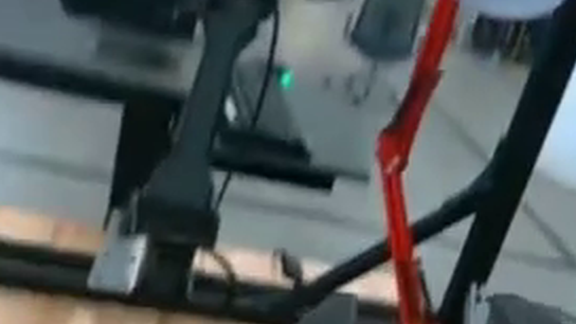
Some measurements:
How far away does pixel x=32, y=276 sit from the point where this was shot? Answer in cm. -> 104.4 cm
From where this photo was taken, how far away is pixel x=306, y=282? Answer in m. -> 1.123 m
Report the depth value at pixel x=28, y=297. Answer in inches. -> 39.6 in
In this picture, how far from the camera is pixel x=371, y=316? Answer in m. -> 1.085 m
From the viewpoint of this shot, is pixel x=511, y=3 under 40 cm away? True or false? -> false
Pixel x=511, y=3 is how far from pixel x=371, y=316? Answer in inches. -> 21.2 in
